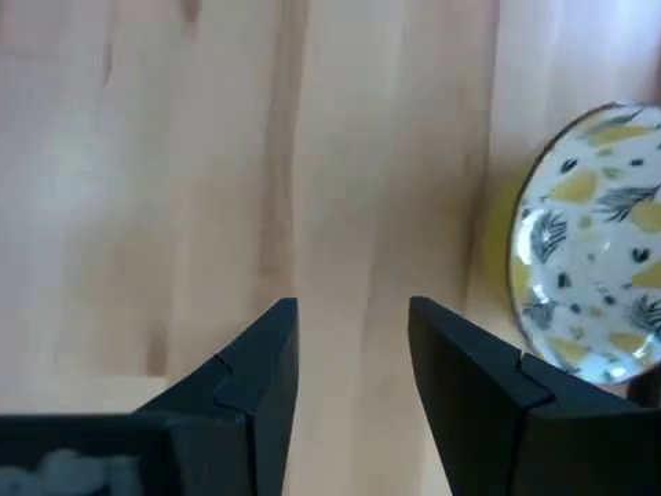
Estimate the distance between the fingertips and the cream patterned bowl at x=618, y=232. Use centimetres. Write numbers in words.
Nineteen centimetres
